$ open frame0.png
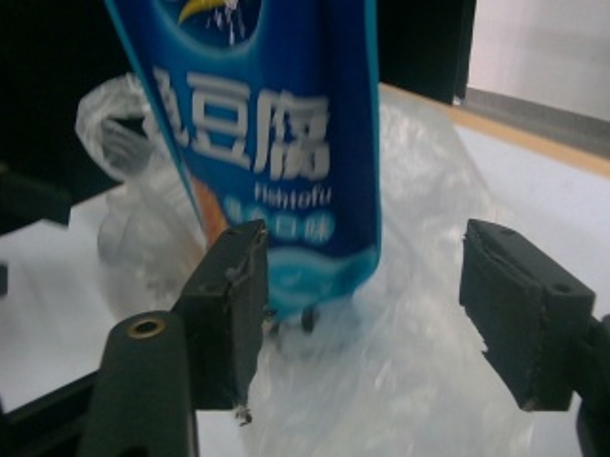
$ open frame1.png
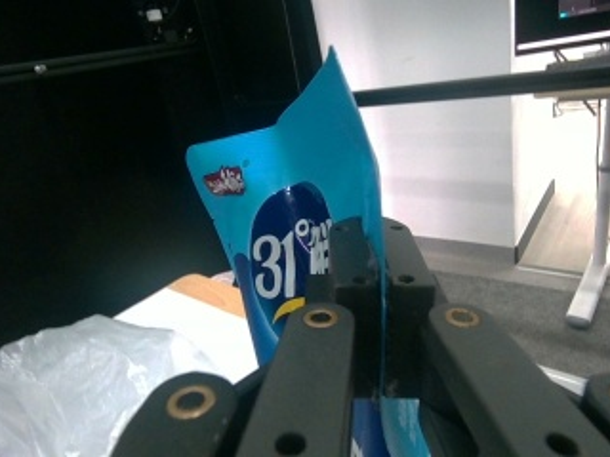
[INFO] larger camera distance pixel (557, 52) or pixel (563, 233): Pixel (563, 233).
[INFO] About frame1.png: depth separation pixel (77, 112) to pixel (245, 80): 19.2 cm.
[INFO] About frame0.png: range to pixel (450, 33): 123.2 cm.
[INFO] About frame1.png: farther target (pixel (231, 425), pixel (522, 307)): Pixel (522, 307).
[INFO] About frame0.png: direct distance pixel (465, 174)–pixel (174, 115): 16.6 cm.
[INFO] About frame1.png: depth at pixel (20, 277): 115.2 cm.
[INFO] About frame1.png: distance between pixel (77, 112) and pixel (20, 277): 47.2 cm.
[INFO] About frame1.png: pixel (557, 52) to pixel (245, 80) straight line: 100.5 cm.
